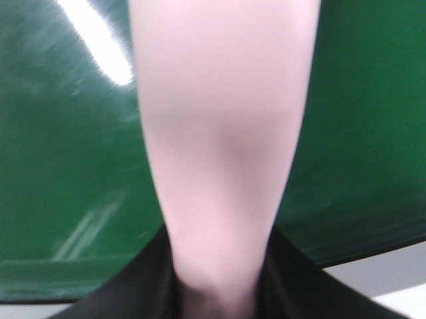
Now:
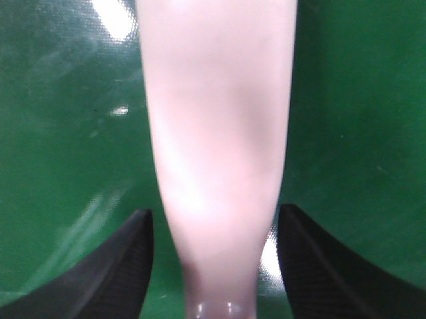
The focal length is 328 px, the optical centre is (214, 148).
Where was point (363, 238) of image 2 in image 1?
[309, 164]
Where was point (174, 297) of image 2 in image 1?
hidden
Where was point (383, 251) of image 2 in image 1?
[328, 175]
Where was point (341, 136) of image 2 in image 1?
hidden
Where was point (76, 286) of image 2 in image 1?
on the gripper
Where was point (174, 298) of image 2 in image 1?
hidden
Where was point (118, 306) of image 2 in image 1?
on the gripper
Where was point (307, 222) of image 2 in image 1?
on the gripper
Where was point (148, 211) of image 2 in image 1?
on the gripper
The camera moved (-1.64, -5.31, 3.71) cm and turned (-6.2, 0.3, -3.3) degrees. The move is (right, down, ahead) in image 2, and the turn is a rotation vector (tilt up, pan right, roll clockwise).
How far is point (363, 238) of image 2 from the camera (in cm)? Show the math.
Same point in image 1: (309, 164)
Lens distortion: small
Corrected for the turn = (309, 164) rotated by (6.2, -0.3, 3.3) degrees = (307, 134)
Disparity in y = 134 − 238 = -104 px
Pixels from centre = 134 − 148 = -14 px
Depth = (focal length × move down − pixels from centre × move ahead) ÷ disparity = (328 × (-5.31) − (-14) × 3.71) ÷ (-104) = (-1741.68 − (-51.94)) ÷ (-104) = -1689.74 ÷ (-104) = 16.2 cm
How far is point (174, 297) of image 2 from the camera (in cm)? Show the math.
Same point in image 1: hidden, so can't triangulate
Depth ≈ 17.9 cm
